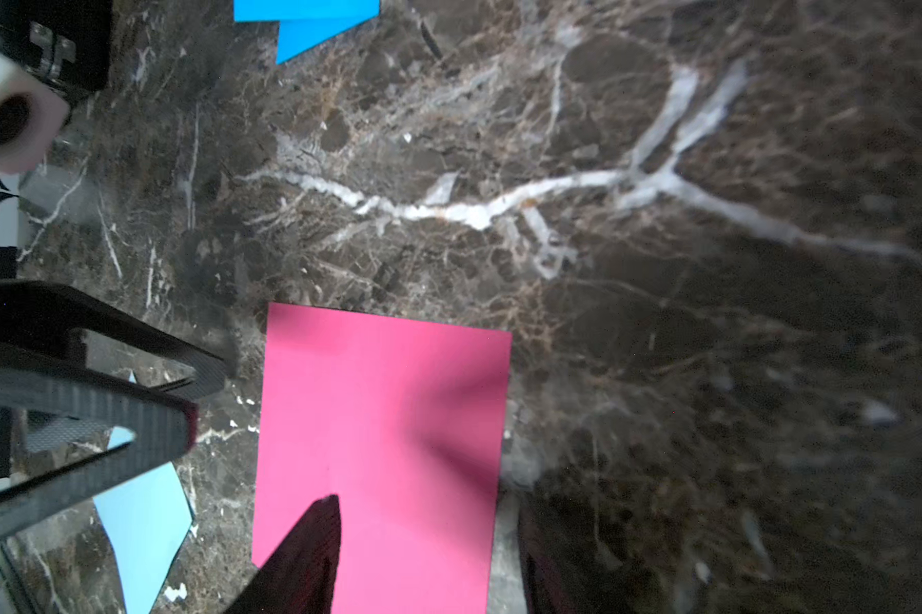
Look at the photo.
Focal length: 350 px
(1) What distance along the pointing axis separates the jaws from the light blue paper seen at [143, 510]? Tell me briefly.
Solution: Something like 9.0 centimetres.
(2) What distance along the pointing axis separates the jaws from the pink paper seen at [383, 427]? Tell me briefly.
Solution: Something like 3.4 centimetres.
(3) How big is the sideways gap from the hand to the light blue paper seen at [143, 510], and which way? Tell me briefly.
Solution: Looks like 19.2 centimetres left.
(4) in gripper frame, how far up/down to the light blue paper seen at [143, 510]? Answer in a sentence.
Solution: Move the gripper 12.7 centimetres down.
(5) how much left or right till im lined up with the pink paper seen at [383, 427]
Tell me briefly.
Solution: Around 1.6 centimetres left.
